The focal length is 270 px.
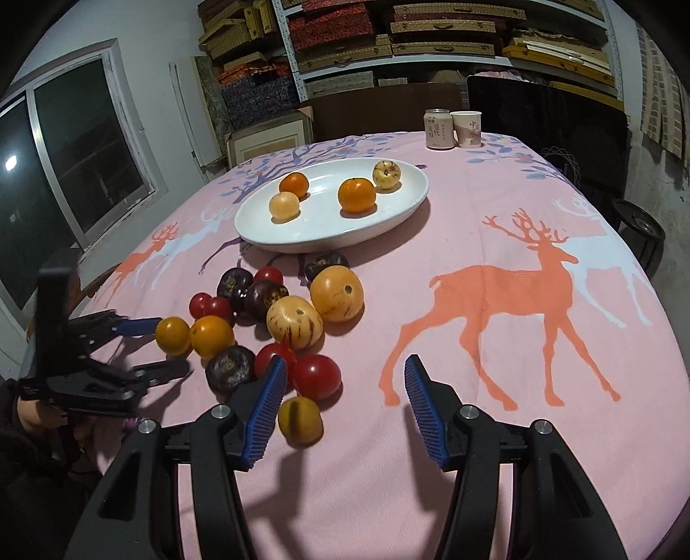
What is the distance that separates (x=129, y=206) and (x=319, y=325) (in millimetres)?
1590

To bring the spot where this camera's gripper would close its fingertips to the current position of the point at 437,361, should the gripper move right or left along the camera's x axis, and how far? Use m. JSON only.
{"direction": "right", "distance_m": 0.059}

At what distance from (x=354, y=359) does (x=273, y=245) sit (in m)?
0.140

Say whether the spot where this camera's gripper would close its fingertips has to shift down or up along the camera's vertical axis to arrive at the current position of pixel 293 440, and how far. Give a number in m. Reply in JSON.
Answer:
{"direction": "down", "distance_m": 0.050}

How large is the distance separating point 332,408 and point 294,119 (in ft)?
5.213

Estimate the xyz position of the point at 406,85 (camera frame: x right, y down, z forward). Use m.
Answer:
(0.306, -1.085, 1.036)

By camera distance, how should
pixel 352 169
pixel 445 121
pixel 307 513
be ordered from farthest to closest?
1. pixel 445 121
2. pixel 352 169
3. pixel 307 513

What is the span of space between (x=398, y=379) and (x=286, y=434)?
0.255ft

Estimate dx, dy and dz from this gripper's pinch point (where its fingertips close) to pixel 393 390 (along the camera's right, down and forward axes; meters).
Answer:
(0.028, 0.024, 0.028)

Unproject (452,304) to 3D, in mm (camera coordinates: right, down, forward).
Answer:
(82, 8, 196)

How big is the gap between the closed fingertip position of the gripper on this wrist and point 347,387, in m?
0.044

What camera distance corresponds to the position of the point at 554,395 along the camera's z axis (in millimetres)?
122

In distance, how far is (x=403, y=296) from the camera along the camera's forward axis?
21.3cm

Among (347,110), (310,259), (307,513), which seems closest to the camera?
(307,513)

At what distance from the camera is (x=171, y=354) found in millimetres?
205

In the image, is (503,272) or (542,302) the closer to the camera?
(542,302)

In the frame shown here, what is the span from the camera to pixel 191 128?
1.229 m

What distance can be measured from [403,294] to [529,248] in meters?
0.145

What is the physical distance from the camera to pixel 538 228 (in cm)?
23.8

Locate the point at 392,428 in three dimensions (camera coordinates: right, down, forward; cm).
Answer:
(2.7, 7.8, 13.9)

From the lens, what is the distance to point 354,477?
12.0 centimetres

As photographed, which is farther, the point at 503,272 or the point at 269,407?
the point at 503,272

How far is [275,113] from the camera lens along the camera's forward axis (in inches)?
54.46

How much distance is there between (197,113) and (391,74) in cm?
122.9

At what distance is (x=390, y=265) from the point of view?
0.246m

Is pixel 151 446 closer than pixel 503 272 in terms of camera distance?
Yes

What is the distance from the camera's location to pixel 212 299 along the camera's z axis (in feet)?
0.724
